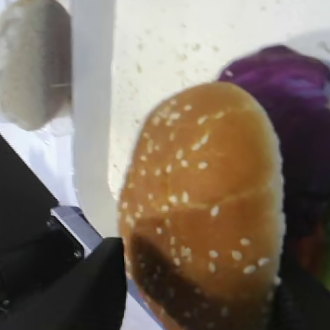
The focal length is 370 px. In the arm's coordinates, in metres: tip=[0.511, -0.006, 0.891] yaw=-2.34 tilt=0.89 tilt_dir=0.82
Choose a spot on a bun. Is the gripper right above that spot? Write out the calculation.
Bun: pixel (204, 214)
Going straight down, the gripper lands at: (190, 267)
Offset right in the picture ≈ 0.017 m
Offset up in the picture ≈ 0.032 m
Picture right, in the arm's axes = (cos(yaw), sin(yaw)) = (cos(-2.34), sin(-2.34)) = (-0.696, -0.718)
Picture up, in the arm's axes = (-sin(yaw), cos(yaw)) = (0.718, -0.696)
Move = offset right × picture right + offset up × picture up = 0.017 × (-0.696, -0.718) + 0.032 × (0.718, -0.696) = (0.011, -0.034) m
Goal = tip + move = (0.511, -0.006) + (0.011, -0.034) = (0.522, -0.040) m
Distance to move = √(0.011² + (-0.034)²) = 0.036 m
Lined up (within 0.02 m)? 0.036 ≥ 0.02, so no
